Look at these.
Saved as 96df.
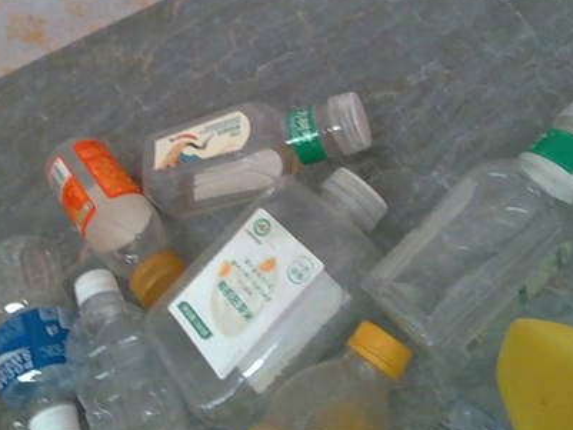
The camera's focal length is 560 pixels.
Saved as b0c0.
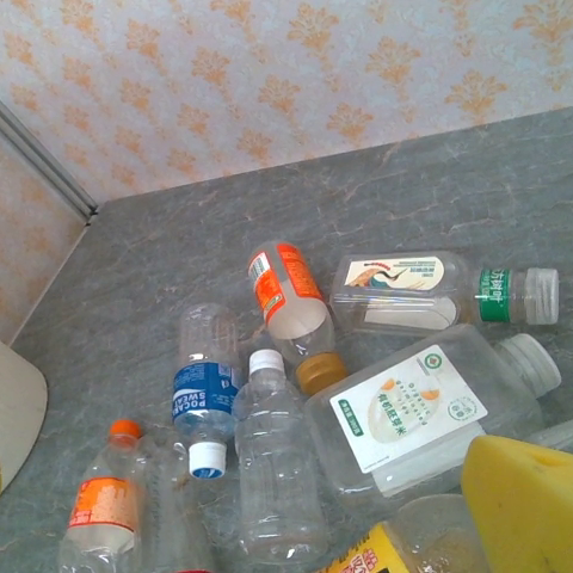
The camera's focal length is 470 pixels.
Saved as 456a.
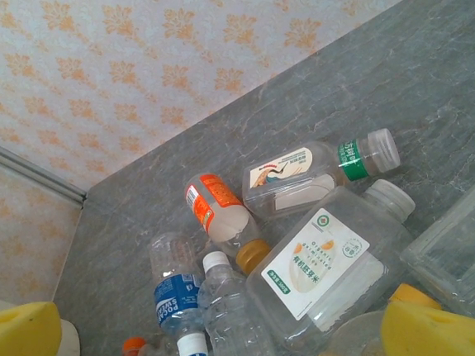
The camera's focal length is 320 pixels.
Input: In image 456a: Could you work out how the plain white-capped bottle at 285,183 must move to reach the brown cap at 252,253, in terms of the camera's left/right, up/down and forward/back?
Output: left 3.4 cm, down 7.5 cm, forward 0.5 cm
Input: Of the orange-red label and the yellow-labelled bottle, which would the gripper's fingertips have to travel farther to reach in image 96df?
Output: the orange-red label
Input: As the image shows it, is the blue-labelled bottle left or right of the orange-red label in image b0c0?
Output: right
